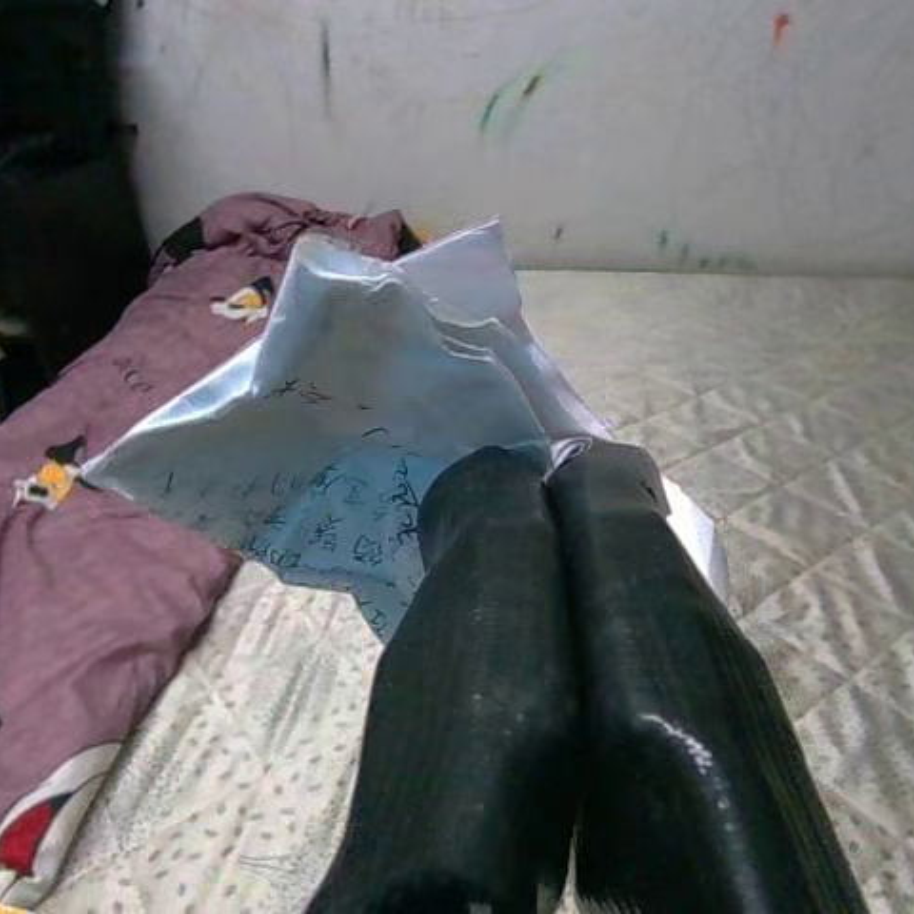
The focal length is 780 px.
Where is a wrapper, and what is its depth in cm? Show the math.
Pixel: (351, 429)
Edges: (229, 545), (515, 279)
Size in pixels = sqrt((515 - 229)**2 + (545 - 279)**2) = 391 px
Actual size ~ 5.5 cm
Distance = focal length * actual size / size in pixels = 780 * 5.5 / 391 = 11.0 cm
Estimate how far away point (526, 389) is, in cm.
10.7
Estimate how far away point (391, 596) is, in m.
0.119
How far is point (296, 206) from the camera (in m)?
1.333
